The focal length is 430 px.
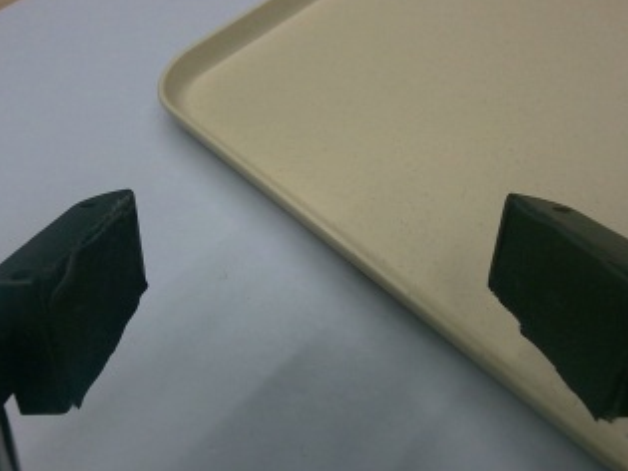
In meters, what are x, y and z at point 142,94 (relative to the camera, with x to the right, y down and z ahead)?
(-0.089, -0.073, 0.218)

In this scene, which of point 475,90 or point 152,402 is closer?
point 152,402

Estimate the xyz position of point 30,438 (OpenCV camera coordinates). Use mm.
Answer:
(-89, 64, 129)

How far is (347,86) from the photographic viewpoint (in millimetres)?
198

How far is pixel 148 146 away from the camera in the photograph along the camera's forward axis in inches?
7.72

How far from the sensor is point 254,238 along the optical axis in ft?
0.54

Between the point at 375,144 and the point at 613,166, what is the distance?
0.277 ft

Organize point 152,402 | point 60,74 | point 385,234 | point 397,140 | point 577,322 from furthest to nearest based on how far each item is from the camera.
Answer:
point 60,74 > point 397,140 > point 385,234 > point 152,402 > point 577,322

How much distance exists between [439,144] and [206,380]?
124mm

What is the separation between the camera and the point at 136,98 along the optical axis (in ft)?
0.71

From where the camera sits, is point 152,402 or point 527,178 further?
point 527,178

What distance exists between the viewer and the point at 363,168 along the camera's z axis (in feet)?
0.56

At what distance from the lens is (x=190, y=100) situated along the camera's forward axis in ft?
0.67

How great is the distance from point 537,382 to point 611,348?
58mm

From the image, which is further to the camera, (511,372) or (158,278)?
(158,278)

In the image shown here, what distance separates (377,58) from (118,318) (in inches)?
6.84

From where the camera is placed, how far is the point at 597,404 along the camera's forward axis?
3.15 inches

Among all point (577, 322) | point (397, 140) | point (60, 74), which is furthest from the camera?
point (60, 74)

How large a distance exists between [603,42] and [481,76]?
0.06m

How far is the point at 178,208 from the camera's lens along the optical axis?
17.5 cm

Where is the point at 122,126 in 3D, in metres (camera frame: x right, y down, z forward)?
(-0.094, -0.053, 0.205)

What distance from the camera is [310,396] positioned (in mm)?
132

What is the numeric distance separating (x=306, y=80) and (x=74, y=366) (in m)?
0.17
